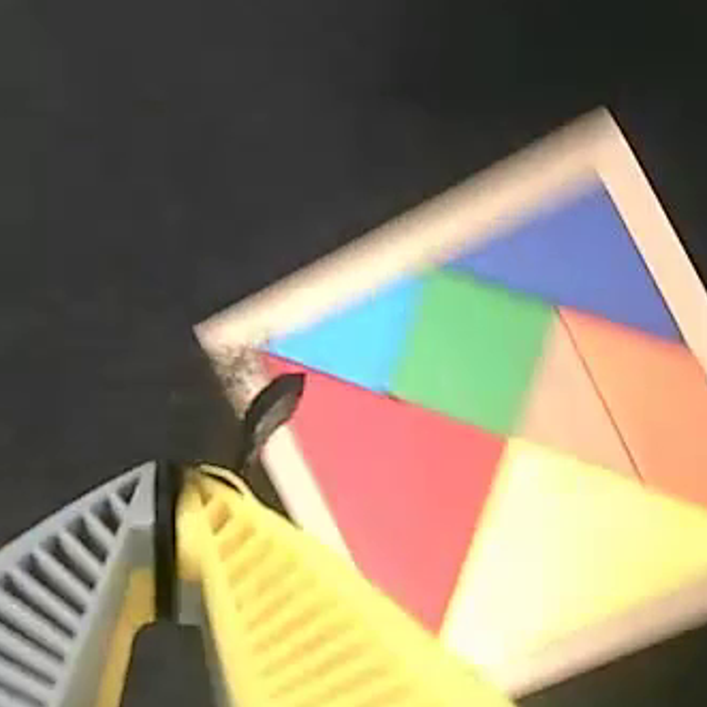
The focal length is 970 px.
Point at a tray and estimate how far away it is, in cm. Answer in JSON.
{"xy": [406, 240], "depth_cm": 25.8}
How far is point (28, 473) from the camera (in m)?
0.28
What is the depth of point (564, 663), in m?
0.26
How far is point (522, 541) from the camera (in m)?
0.26
